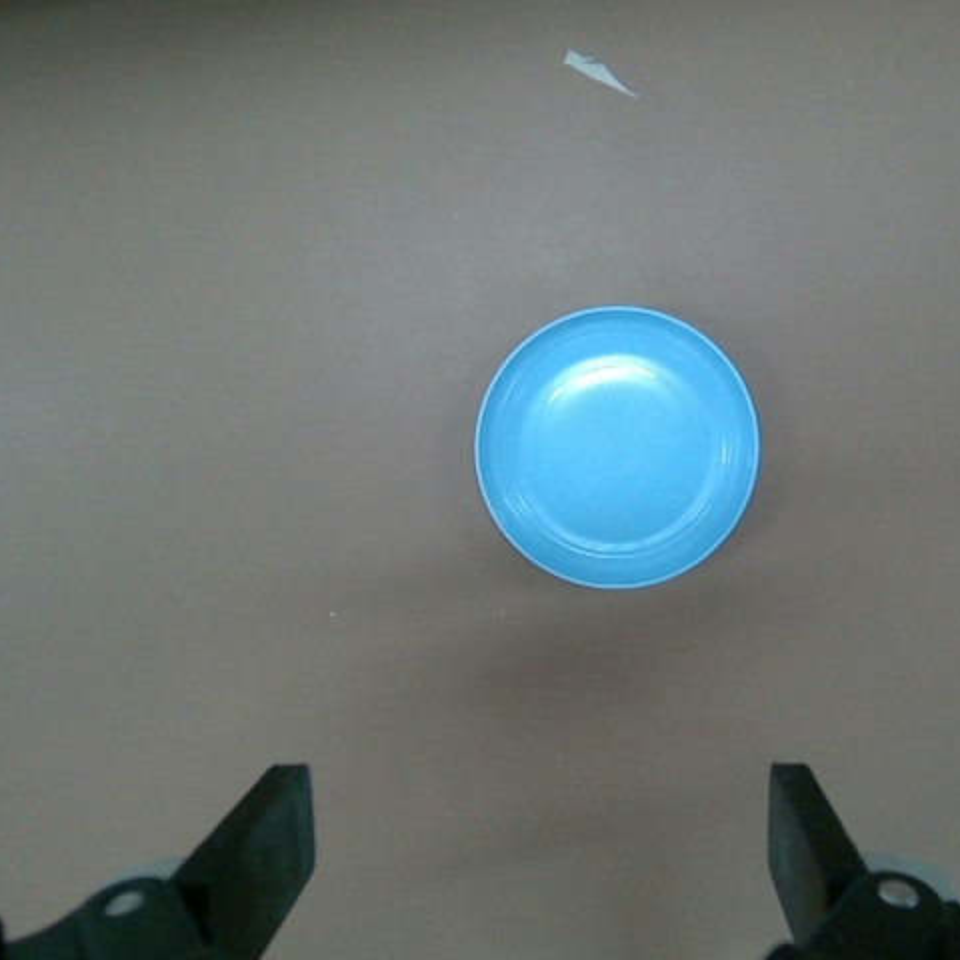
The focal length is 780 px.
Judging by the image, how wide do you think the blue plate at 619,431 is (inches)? 7.7 inches
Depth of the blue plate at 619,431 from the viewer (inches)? 21.9 inches
